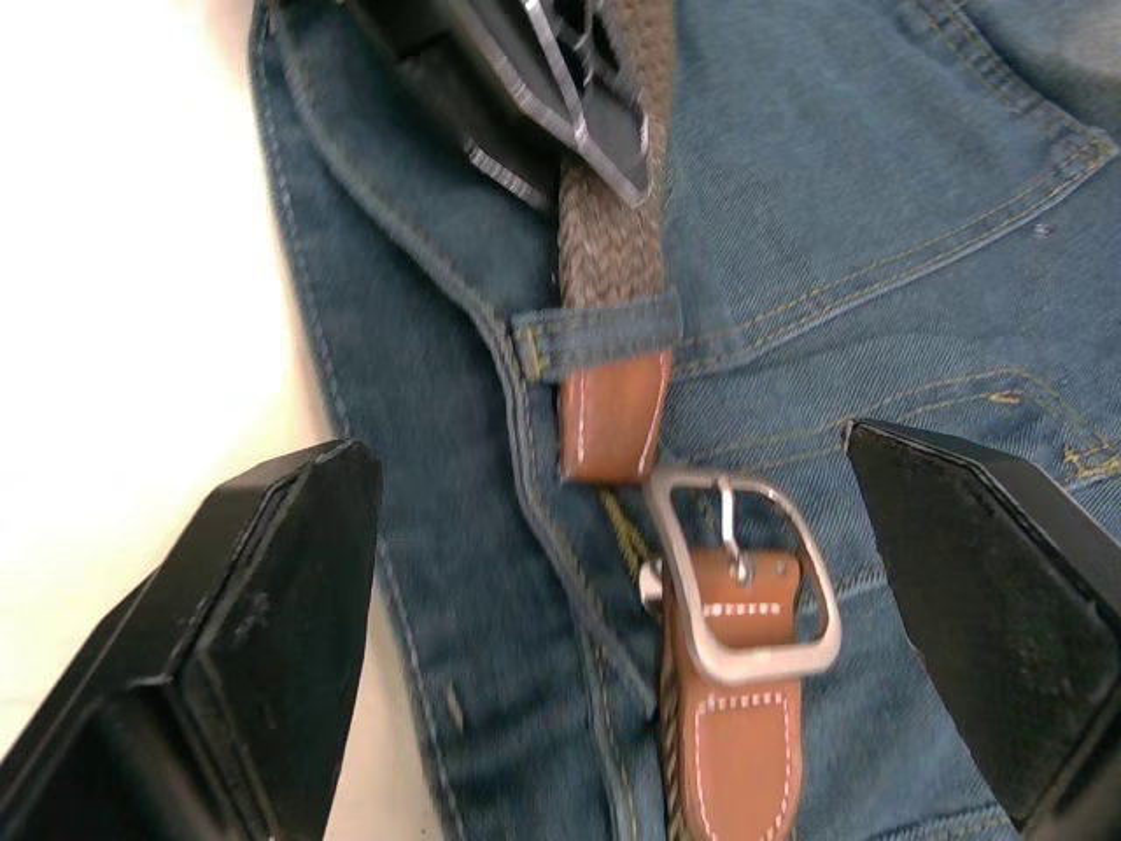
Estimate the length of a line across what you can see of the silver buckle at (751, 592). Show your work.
Physical size ≈ 4.2 cm
Edges: (715, 472), (778, 678)
Size in pixels = √((778 - 715)² + (678 - 472)²) = 215 px
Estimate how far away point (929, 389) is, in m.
0.191
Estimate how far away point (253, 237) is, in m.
0.165
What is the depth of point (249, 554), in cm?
6.4
